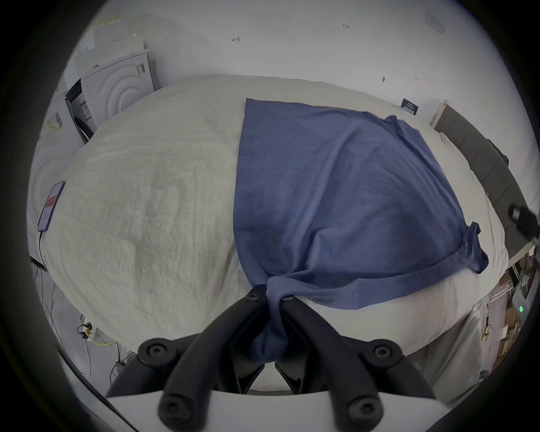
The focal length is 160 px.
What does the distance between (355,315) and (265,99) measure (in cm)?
50.9

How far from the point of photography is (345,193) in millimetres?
201

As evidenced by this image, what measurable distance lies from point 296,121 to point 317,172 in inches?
6.64

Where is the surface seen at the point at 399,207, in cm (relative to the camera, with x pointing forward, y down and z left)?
(19.6, -1.4, -20.1)

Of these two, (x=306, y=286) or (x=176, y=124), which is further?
(x=176, y=124)

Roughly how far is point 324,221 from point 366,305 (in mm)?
105

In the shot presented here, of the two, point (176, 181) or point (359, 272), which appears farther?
point (176, 181)

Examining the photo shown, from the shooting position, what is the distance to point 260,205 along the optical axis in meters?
0.182

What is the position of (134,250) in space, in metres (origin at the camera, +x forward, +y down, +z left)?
(0.141, 0.040, 0.161)

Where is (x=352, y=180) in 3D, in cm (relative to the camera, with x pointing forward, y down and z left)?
(21.4, -5.3, -12.3)

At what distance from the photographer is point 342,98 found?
49.8 centimetres

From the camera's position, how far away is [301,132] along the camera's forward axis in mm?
277

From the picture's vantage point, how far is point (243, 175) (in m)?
0.208

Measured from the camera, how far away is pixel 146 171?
8.07 inches

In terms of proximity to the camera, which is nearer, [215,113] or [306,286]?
[306,286]

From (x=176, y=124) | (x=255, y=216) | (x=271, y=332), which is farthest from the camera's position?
(x=176, y=124)

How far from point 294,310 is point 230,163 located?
0.205 metres

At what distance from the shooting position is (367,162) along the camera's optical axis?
0.242 metres

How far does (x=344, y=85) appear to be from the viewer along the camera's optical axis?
2.412 feet

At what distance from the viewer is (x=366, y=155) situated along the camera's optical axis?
261 millimetres

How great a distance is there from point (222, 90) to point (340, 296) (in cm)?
65.9

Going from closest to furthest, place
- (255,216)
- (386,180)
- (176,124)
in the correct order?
(255,216)
(386,180)
(176,124)

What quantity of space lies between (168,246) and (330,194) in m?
0.204
